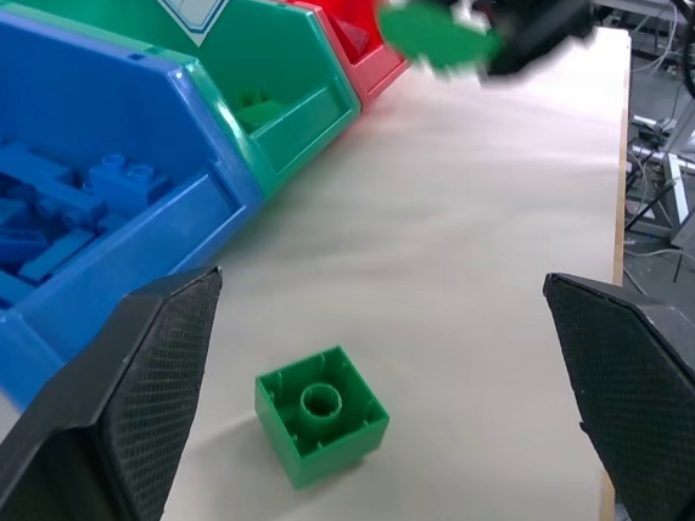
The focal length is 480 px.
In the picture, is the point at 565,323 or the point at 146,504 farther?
the point at 565,323

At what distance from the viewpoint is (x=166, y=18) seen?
297 millimetres

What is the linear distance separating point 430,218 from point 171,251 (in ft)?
0.503

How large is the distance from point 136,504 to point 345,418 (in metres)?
0.097

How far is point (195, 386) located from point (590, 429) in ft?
0.228

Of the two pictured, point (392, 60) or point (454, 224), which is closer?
point (454, 224)

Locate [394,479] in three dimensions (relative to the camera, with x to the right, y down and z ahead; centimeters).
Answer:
(1.6, 7.3, 15.9)

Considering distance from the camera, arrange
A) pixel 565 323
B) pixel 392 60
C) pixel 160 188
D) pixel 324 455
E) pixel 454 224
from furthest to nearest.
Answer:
pixel 392 60, pixel 454 224, pixel 160 188, pixel 324 455, pixel 565 323

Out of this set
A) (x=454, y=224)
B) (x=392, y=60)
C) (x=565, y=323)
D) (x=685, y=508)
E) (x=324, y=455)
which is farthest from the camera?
(x=392, y=60)

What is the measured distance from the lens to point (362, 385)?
0.479 feet

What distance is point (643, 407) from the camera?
0.069 m

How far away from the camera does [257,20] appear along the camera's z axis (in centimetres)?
27.4

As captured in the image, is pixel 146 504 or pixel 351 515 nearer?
pixel 146 504

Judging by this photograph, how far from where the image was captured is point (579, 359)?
88mm

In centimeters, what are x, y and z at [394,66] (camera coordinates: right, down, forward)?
(3.4, -14.0, 34.4)

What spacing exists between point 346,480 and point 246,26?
9.86 inches

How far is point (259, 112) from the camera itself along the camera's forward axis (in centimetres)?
26.2

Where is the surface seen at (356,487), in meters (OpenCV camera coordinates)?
(0.003, 0.074, 0.155)

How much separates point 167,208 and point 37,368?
0.214 ft

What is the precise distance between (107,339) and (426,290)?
176 mm

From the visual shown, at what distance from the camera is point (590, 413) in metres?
0.083

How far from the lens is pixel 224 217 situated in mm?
187

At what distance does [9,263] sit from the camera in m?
0.182
